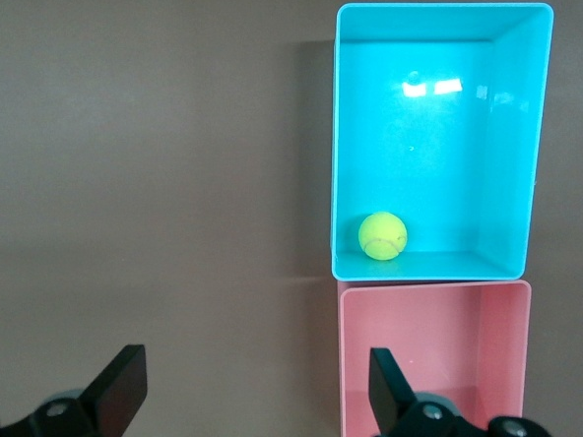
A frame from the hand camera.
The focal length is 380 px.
1. Is it the spot at 435,31 or the spot at 532,355 that's farther from the camera?
(A) the spot at 532,355
(B) the spot at 435,31
A
2. The spot at 496,247 is how far from the camera?
(A) 522 millimeters
(B) 131 millimeters
(C) 262 millimeters
A
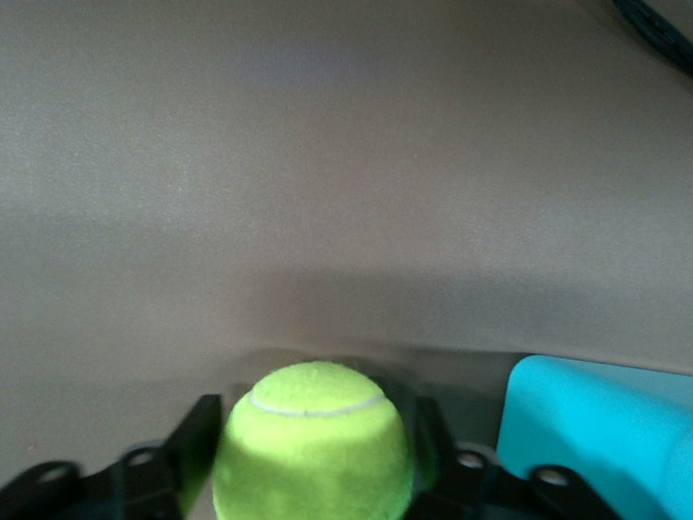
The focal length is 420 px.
3. The spot at 30,85 is how far from the camera?
(A) 92 millimeters
(B) 153 millimeters
B
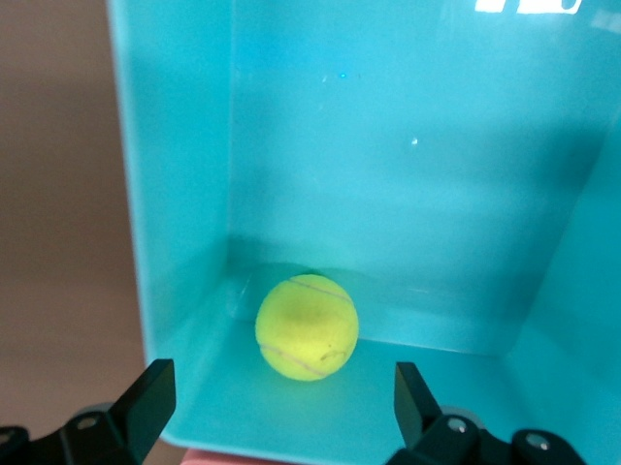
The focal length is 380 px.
4. The spot at 568,59 is how far from the camera?
(A) 137 millimeters
(B) 194 millimeters
(C) 276 millimeters
(D) 97 millimeters
B
